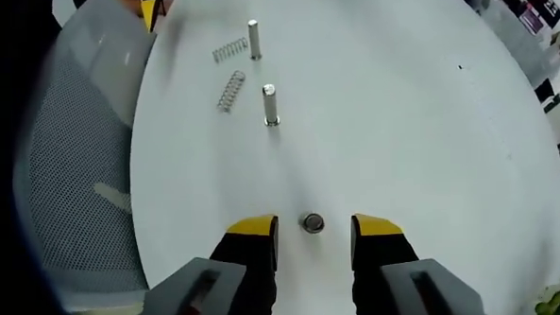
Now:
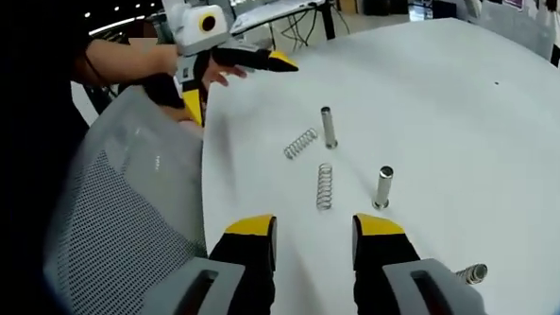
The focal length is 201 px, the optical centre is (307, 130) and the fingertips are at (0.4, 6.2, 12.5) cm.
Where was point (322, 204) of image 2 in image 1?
[223, 106]
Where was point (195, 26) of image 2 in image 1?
out of view
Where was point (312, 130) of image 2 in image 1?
[244, 39]
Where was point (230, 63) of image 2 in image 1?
out of view
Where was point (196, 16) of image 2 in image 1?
out of view
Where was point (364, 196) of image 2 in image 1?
[262, 111]
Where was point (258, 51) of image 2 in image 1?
out of view
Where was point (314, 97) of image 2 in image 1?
[270, 13]
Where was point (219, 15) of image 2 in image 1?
out of view
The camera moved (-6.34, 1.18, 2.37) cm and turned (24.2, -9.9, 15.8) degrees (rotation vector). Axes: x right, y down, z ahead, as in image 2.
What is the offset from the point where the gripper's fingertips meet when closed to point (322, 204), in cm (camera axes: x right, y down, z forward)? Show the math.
In image 1: (223, 106)
Lens distortion: too large to triangulate
Estimated depth ~ 20.0 cm
Right of the camera ~ 1.6 cm
Down from the camera ~ 7.7 cm
From the fingertips = (right, down, depth) - fingertips = (1.6, 7.7, 20.0) - (0.4, 6.2, 12.5) = (1.2, 1.5, 7.5) cm
Would the fingertips close on that exact spot? no
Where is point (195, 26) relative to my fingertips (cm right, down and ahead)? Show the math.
In image 1: out of view, so can't triangulate
Estimated depth ~ 20.9 cm
Right of the camera ~ -14.8 cm
Down from the camera ~ -13.6 cm
From the fingertips = (right, down, depth) - fingertips = (-14.8, -13.6, 20.9) - (0.4, 6.2, 12.5) = (-15.2, -19.8, 8.4) cm
Would the fingertips close on that exact spot? no
